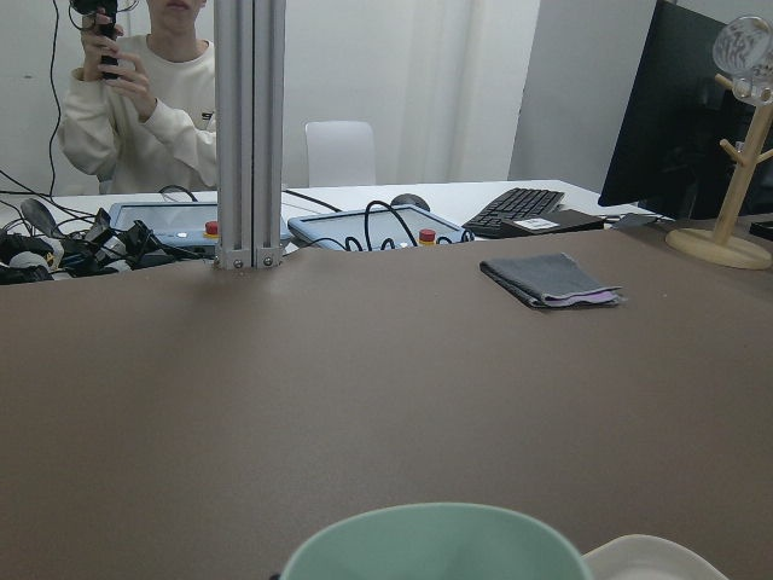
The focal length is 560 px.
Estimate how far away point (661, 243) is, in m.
0.883
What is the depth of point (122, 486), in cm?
31.9
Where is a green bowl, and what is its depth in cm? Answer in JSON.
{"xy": [423, 540], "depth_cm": 19.6}
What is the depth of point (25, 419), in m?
0.362
